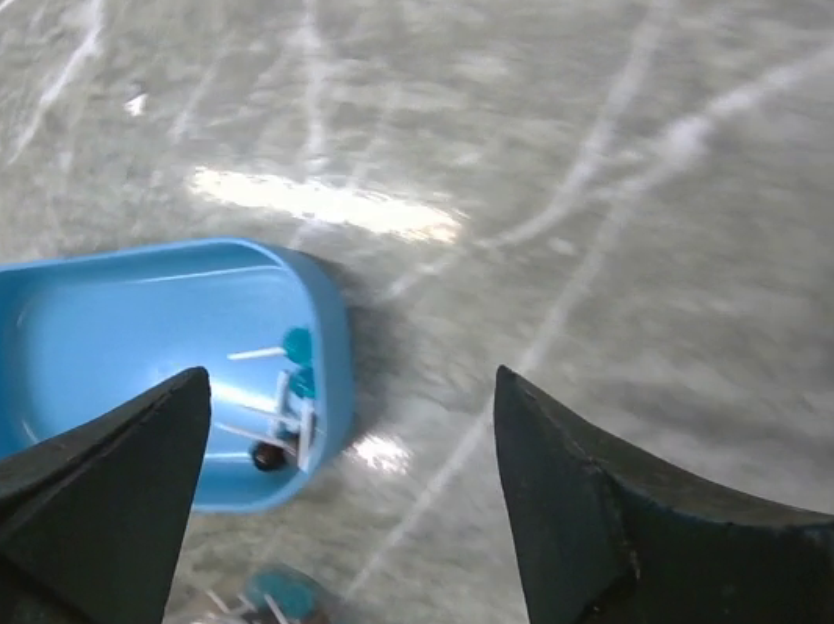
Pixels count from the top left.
1. Along the approach direction, how far is the blue tray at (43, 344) past the fingertips in centimetres? Round it.
roughly 10 cm
2. sideways move needed to align with the blue tray in centimetres? Round it.
left: 16 cm
